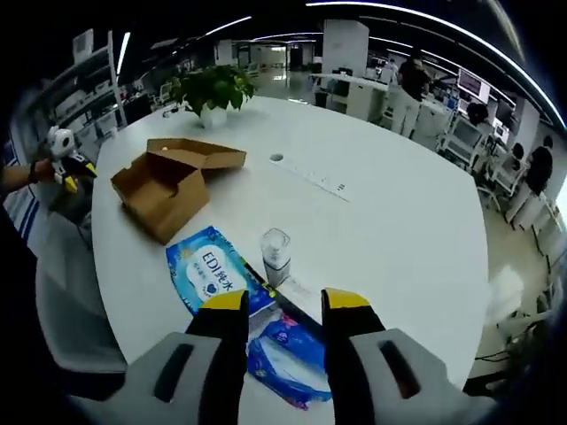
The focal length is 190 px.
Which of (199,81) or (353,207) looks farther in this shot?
(199,81)

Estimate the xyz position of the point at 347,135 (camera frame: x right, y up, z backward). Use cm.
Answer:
(24.8, 29.3, -66.4)

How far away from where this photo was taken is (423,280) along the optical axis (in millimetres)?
263

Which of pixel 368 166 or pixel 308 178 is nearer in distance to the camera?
pixel 308 178

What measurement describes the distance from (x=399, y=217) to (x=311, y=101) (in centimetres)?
421.8

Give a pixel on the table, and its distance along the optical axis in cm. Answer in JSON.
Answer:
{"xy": [399, 230], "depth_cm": 34.6}

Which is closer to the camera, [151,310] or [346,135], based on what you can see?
[151,310]

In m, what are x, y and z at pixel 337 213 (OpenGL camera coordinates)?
(0.110, -0.009, -0.383)

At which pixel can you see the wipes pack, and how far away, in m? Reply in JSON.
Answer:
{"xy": [213, 270], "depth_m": 0.257}

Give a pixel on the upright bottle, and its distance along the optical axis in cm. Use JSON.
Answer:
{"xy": [275, 253], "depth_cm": 19.9}

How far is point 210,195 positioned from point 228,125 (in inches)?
19.07

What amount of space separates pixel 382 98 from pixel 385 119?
493 mm

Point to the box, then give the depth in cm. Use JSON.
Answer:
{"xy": [166, 190], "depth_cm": 44.1}

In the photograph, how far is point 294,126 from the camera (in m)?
0.715

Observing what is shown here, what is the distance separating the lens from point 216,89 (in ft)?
1.902

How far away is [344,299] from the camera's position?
92mm

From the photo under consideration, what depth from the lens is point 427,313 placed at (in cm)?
21.6

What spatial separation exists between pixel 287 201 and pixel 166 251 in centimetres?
26.6

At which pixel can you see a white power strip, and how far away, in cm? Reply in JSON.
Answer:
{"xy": [312, 178], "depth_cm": 46.5}

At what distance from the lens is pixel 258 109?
914 mm

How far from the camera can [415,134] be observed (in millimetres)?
2031

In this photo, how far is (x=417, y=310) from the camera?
0.226 m
